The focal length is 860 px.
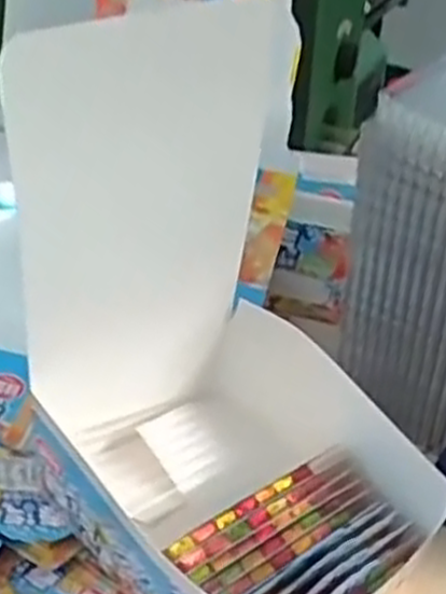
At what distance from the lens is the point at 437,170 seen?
0.540 metres

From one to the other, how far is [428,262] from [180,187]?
7.21 inches

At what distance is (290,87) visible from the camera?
2.434 ft

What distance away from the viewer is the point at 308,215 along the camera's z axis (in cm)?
78.4

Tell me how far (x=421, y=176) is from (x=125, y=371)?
0.756 feet

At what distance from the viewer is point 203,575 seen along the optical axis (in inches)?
19.33

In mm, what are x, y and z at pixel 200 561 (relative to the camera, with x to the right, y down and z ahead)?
(-13, 154, 493)

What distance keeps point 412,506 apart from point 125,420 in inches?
8.00

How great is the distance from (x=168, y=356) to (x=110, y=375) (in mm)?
40

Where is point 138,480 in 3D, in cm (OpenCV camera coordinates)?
(-5.6, 12.0, 56.3)

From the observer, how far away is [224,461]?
597mm

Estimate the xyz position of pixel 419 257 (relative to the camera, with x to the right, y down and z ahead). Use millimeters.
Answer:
(133, -27, 579)

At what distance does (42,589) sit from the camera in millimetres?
549

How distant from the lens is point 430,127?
0.537m

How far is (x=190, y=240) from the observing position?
52.8 centimetres

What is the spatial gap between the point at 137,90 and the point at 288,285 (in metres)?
0.375

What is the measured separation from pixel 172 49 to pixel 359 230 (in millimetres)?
231

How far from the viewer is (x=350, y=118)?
41.63 inches
